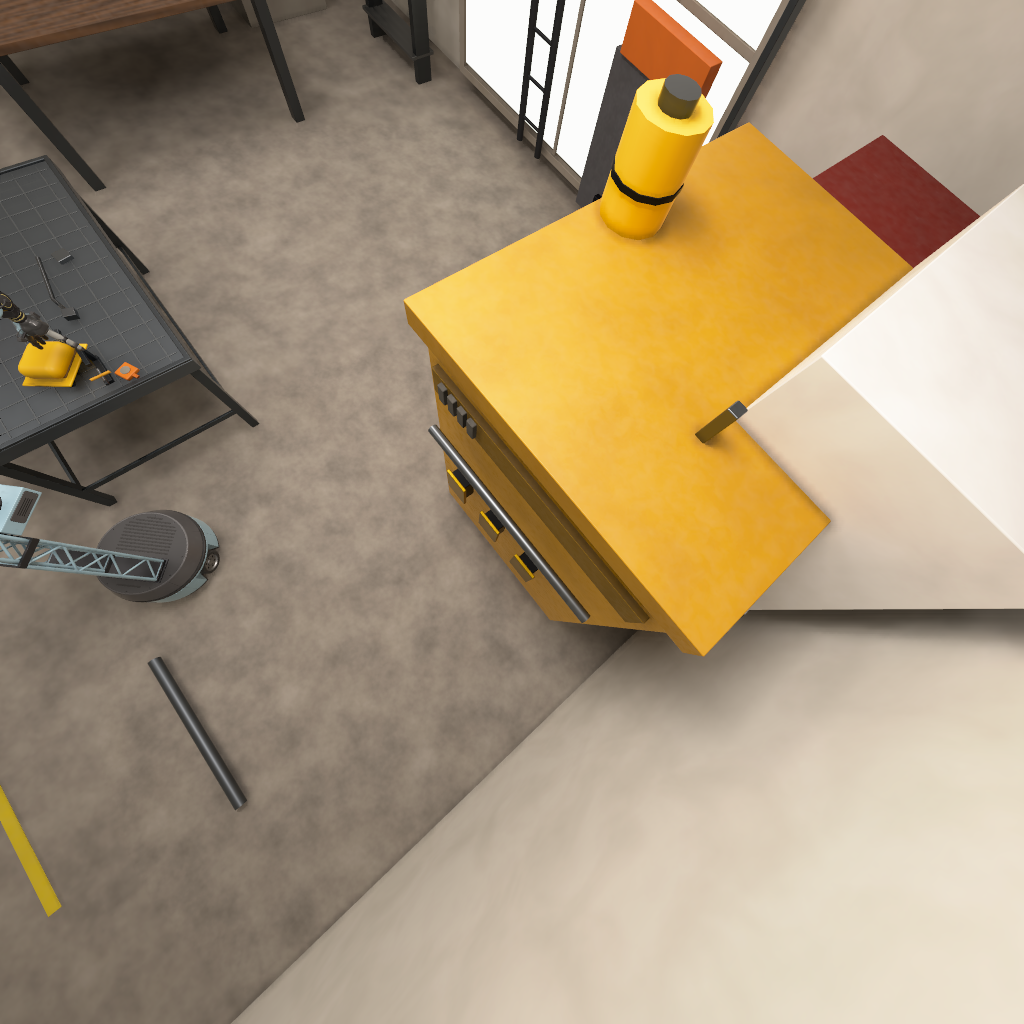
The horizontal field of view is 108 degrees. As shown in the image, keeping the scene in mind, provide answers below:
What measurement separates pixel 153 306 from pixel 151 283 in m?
1.501

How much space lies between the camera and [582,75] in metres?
3.219

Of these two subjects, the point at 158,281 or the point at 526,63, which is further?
the point at 526,63

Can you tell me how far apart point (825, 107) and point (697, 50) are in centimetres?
92.1

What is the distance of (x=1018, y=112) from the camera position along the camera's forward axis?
1894 mm

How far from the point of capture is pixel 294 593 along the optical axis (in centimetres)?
267.0

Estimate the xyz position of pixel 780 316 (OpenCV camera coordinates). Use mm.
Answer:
(949, -691, 1295)

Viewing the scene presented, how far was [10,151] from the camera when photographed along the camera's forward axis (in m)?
3.355

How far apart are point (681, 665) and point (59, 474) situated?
4.447 metres

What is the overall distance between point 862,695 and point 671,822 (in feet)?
2.369

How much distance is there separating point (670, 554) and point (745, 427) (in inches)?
19.54

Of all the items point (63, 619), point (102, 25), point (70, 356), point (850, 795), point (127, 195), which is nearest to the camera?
point (850, 795)

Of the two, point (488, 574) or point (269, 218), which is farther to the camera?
point (269, 218)

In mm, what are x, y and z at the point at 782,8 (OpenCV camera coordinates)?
(1590, -2959, 2153)

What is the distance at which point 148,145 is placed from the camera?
3.555 metres

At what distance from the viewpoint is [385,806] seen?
2.401 m

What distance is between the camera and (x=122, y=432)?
2.823 meters

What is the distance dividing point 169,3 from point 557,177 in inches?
134.98

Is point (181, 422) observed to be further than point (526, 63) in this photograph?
No

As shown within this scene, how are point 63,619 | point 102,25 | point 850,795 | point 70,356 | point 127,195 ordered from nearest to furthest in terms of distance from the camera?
point 850,795
point 70,356
point 63,619
point 102,25
point 127,195

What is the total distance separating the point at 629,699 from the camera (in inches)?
81.44

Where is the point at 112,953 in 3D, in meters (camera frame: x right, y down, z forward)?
(-2.260, 2.498, 2.072)

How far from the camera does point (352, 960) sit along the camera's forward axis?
1.772 metres
